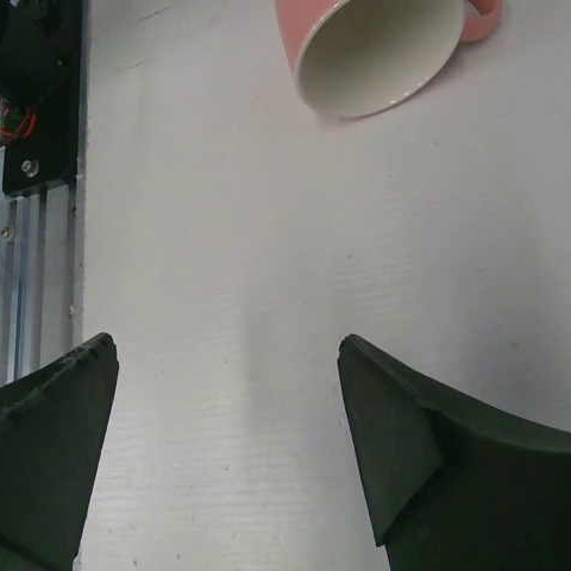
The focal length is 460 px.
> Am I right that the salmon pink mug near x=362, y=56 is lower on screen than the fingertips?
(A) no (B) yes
A
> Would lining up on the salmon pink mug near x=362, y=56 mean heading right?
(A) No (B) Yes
B
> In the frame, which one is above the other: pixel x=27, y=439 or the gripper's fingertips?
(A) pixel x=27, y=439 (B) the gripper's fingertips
B
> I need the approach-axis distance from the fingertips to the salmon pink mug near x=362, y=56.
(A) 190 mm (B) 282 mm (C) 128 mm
A
